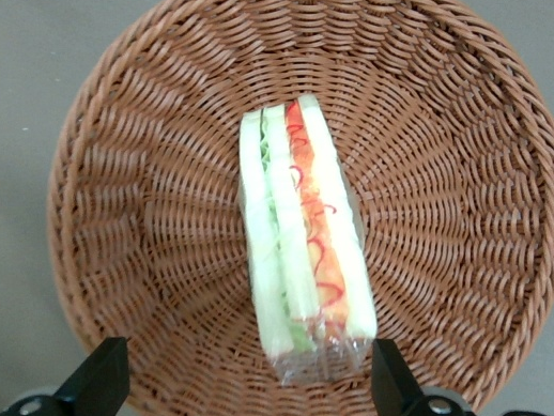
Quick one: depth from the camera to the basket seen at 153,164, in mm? 272
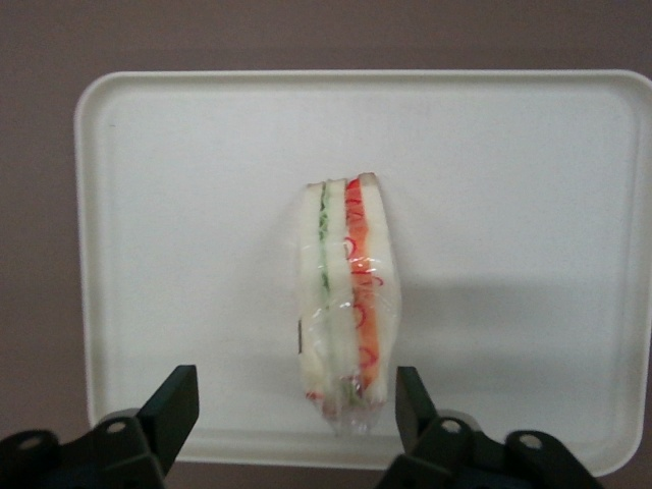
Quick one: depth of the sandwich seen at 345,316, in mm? 186
